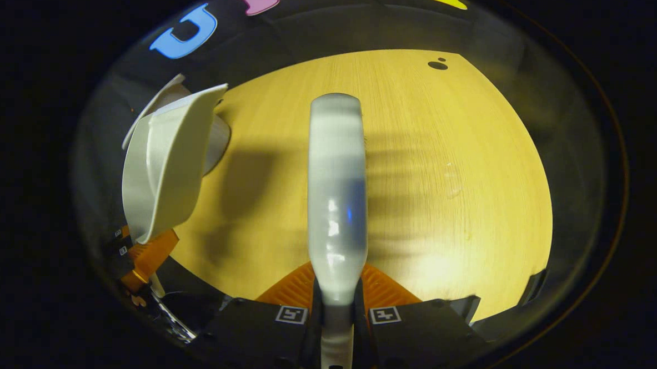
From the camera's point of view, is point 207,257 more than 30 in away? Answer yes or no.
No
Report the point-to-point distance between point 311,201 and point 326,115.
2.4 in
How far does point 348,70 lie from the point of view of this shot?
13.4 in
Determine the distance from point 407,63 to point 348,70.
5.9 in
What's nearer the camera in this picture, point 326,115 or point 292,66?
Point 326,115
